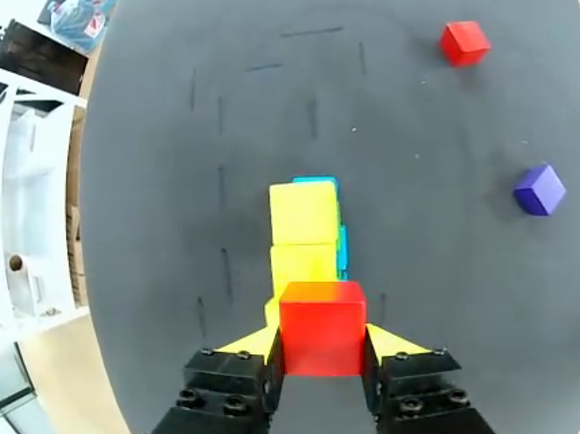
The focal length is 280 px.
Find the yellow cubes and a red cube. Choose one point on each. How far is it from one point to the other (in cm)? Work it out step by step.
Yellow cubes: pixel (305, 217), depth ≈ 13.7 cm
Red cube: pixel (323, 324), depth ≈ 10.4 cm
Offset in the image plane ≈ 4.2 cm
Depth offset = 13.7 - 10.4 = 3.3 cm
Straight-line distance = √(offset in the image plane² + depth offset²) = √(4.2² + 3.3²) = 5.3 cm
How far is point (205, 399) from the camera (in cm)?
6.6
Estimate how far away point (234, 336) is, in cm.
23.7
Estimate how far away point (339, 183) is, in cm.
22.3
